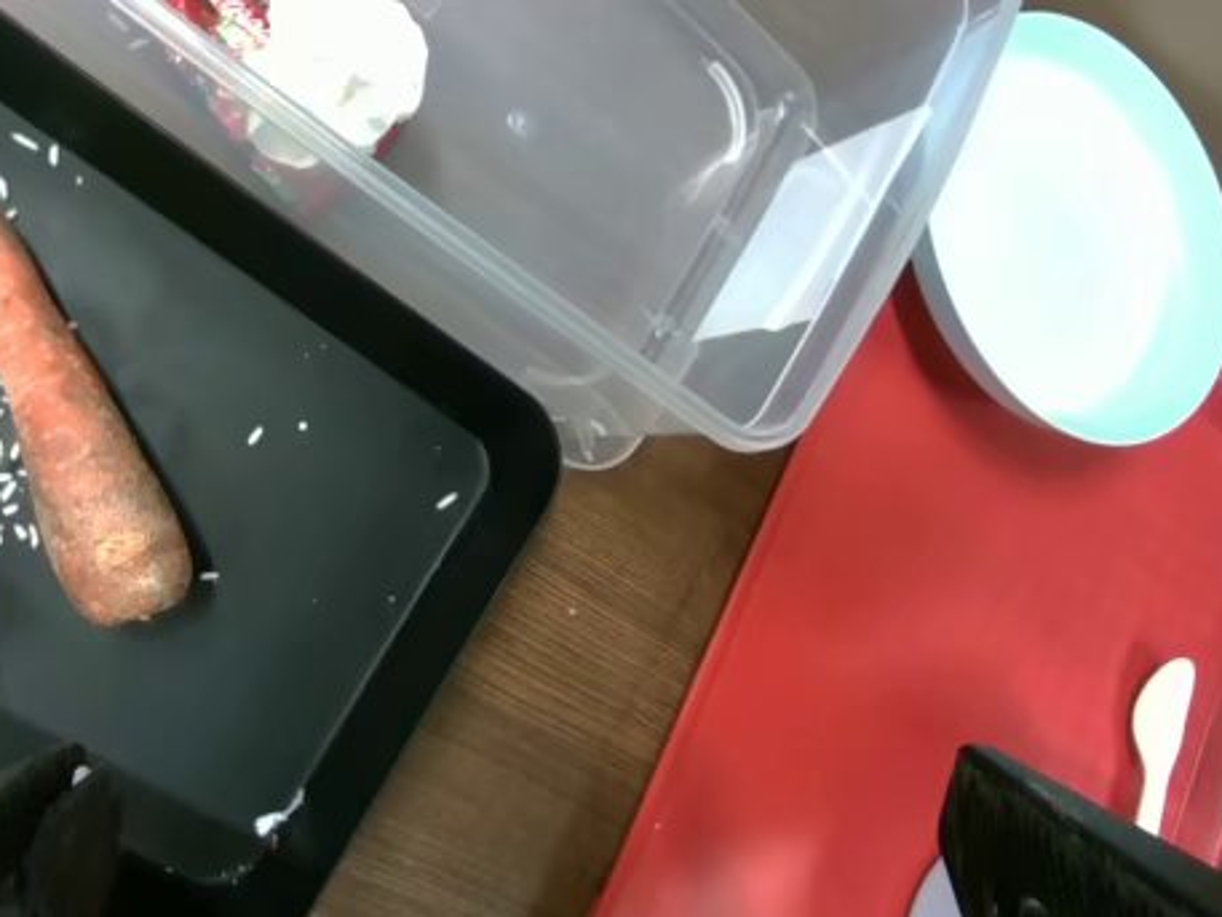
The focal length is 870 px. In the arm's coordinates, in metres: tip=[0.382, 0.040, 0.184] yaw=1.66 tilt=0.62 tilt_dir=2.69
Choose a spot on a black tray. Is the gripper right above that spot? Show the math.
Black tray: at (367, 613)
Where the gripper would land: (313, 623)
Gap right in the picture ≈ 0.017 m
Gap up in the picture ≈ 0.003 m
Picture right, in the arm's axes = (cos(yaw), sin(yaw)) = (cos(1.66), sin(1.66)) = (-0.089, 0.996)
Picture up, in the arm's axes = (-sin(yaw), cos(yaw)) = (-0.996, -0.089)
Move = gap right * picture right + gap up * picture up = 0.017 * (-0.089, 0.996) + 0.003 * (-0.996, -0.089) = (-0.005, 0.017) m
Target = tip + move = (0.382, 0.040) + (-0.005, 0.017) = (0.377, 0.057) m
Distance to move = sqrt((-0.005)^2 + 0.017^2) = 0.018 m
Lined up (within 0.02 m)? 0.018 < 0.02, so yes
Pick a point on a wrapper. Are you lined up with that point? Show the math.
Wrapper: at (314, 49)
Where the gripper would land: (313, 623)
Gap right in the picture ≈ -0.010 m
Gap up in the picture ≈ 0.162 m
Picture right, in the arm's axes = (cos(yaw), sin(yaw)) = (cos(1.66), sin(1.66)) = (-0.089, 0.996)
Picture up, in the arm's axes = (-sin(yaw), cos(yaw)) = (-0.996, -0.089)
Move = gap right * picture right + gap up * picture up = -0.010 * (-0.089, 0.996) + 0.162 * (-0.996, -0.089) = (-0.160, -0.024) m
Target = tip + move = (0.382, 0.040) + (-0.160, -0.024) = (0.222, 0.016) m
Distance to move = sqrt((-0.160)^2 + (-0.024)^2) = 0.162 m
Lined up (within 0.02 m)? 0.162 >= 0.02, so no
